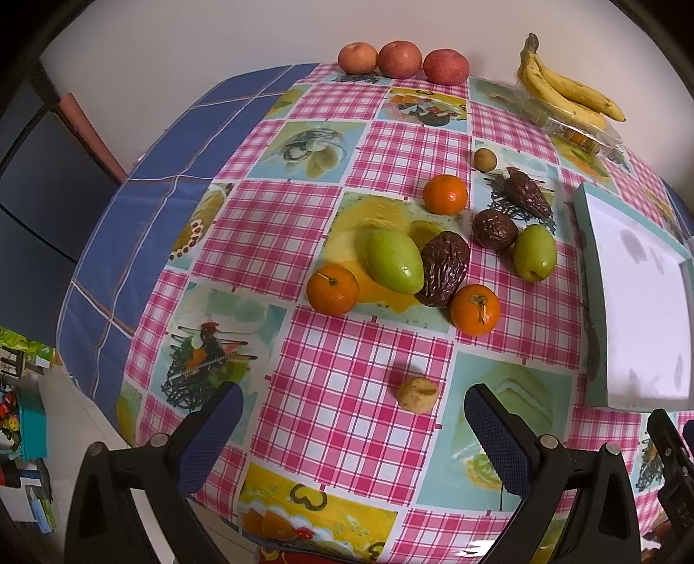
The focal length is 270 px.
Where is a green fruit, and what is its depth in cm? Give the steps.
Pixel: (394, 259)
Edges: (393, 228), (396, 291)
Size in pixels = √((396 − 393)² + (291 − 228)²) = 63 px
True size ≈ 4.4 cm
Depth = focal length × true size / size in pixels = 270 × 4.4 / 63 = 18.9 cm
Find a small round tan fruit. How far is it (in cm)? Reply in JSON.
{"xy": [485, 159], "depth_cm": 21.6}
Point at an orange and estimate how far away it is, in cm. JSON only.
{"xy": [444, 195], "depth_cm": 19.3}
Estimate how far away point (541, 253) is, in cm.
16.2
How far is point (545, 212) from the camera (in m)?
0.195
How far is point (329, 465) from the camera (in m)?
0.158
